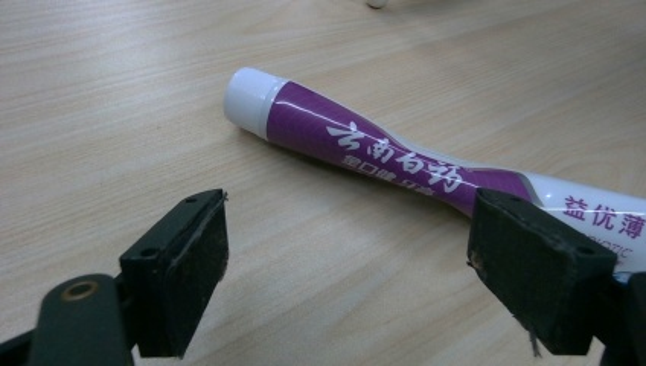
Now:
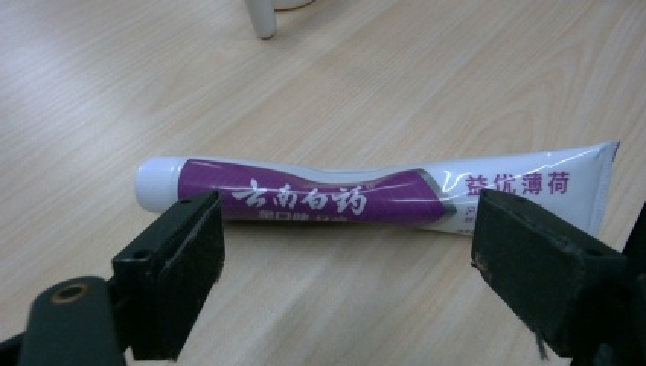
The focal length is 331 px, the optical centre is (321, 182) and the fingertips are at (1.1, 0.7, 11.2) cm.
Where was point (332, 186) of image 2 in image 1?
[430, 157]
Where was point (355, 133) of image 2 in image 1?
[445, 123]
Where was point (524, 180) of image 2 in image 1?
[625, 220]
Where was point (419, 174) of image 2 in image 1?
[519, 177]
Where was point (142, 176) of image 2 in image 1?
[238, 81]
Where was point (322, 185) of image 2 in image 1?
[419, 152]
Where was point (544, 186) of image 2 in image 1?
[642, 233]
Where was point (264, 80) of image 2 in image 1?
[363, 43]
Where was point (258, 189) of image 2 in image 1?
[356, 132]
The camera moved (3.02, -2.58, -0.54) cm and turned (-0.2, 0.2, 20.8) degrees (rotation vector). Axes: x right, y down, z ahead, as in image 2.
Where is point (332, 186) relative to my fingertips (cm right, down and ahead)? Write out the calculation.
In image 1: (430, 157)
Lens distortion: small
With the camera's turn undone = (430, 157) rotated by (0.2, -0.2, -20.8) degrees = (413, 119)
Parallax in x = 413 − 332 = 81 px
Pixels from centre = 413 − 321 = 92 px
Depth = (focal length × move right − pixels from centre × move ahead) / parallax = (331 × 3.02 − 92 × (-0.54)) / 81 = (999.62 − (-49.68)) / 81 = 1049.3 / 81 = 13.0 cm
Right of the camera = (x − centre x) × depth / focal length = (332 − 321) × 13.0 / 331 = 0.4 cm
Down from the camera = (y − centre y) × depth / focal length = (186 − 182) × 13.0 / 331 = 0.2 cm
Offset = (right, down, depth) − fingertips = (0.4, 0.2, 13.0) − (1.1, 0.7, 11.2) = (-0.7, -0.5, 1.8) cm
If I closed now, would that point be between the fingertips? no
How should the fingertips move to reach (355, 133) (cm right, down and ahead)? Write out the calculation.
In image 1: (445, 123)
Lens distortion: small
With the camera's turn undone = (445, 123) rotated by (0.2, -0.2, -20.8) degrees = (415, 82)
Parallax in x = 415 − 355 = 60 px
Pixels from centre = 415 − 321 = 94 px
Depth = (focal length × move right − pixels from centre × move ahead) / parallax = (331 × 3.02 − 94 × (-0.54)) / 60 = (999.62 − (-50.76)) / 60 = 1050.38 / 60 = 17.5 cm
Right of the camera = (x − centre x) × depth / focal length = (355 − 321) × 17.5 / 331 = 1.8 cm
Down from the camera = (y − centre y) × depth / focal length = (133 − 182) × 17.5 / 331 = -2.6 cm
Offset = (right, down, depth) − fingertips = (1.8, -2.6, 17.5) − (1.1, 0.7, 11.2) = (0.7, -3.3, 6.3) cm
If I closed now, would that point be between the fingertips? no
